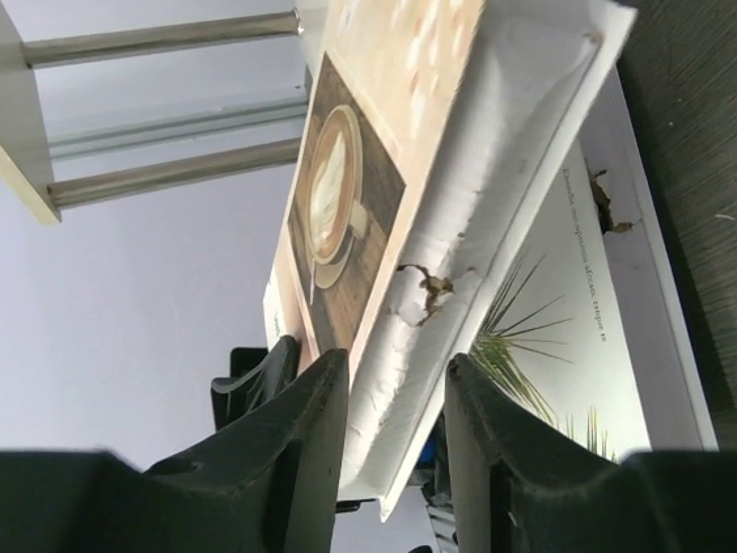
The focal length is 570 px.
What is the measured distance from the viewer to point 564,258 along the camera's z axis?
266mm

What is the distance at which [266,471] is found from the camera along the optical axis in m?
0.07

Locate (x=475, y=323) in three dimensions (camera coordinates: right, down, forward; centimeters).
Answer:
(3.6, 1.5, 18.7)

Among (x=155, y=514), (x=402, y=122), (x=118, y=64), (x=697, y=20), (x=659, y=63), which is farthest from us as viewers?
(x=118, y=64)

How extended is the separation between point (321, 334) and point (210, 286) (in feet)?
2.42

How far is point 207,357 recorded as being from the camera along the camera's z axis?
903mm

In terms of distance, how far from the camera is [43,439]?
0.83m

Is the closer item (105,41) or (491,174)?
(491,174)

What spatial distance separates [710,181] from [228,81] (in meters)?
0.84

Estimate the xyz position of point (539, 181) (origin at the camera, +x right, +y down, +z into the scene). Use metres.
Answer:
(0.049, -0.027, 0.160)

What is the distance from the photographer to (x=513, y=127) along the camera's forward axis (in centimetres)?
14.9

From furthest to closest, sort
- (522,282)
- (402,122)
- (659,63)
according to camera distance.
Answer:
(522,282) > (659,63) > (402,122)

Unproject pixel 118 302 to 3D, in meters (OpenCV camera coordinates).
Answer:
(-0.387, 0.040, 0.905)

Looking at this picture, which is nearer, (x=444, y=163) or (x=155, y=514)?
(x=155, y=514)

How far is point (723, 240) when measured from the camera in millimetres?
243

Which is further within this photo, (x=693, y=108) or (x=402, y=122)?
(x=693, y=108)

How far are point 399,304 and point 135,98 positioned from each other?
0.87m

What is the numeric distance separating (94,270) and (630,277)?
856 millimetres

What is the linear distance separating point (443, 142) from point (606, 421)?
17.0cm

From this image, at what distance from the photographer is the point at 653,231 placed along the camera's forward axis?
0.857 feet

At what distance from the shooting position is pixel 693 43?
0.768 feet

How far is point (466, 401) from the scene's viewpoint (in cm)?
10.3

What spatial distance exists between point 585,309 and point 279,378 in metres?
0.14
